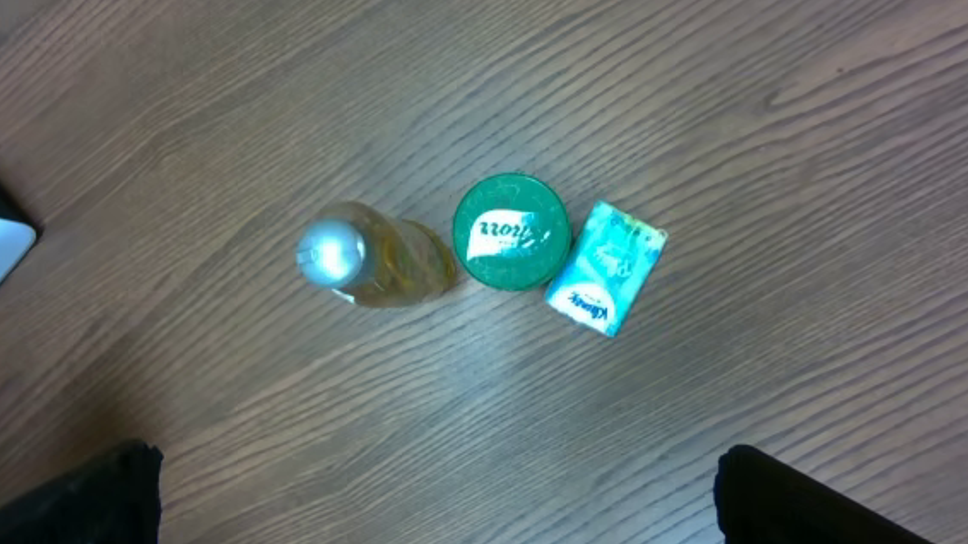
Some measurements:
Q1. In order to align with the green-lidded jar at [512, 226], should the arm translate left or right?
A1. right

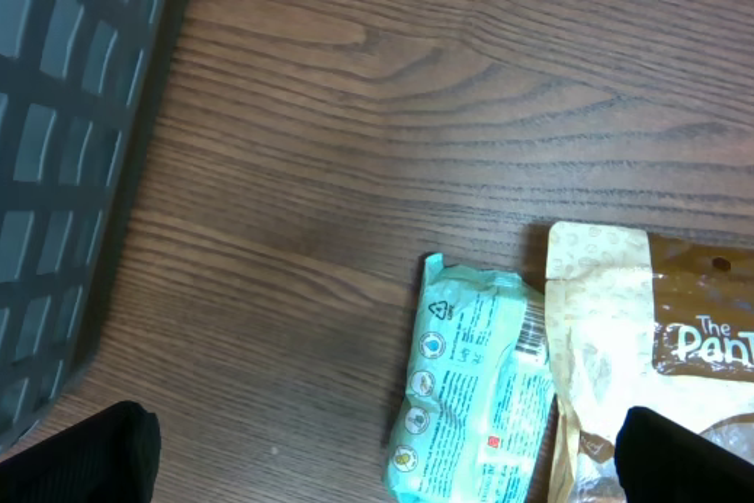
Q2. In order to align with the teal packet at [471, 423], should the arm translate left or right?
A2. right

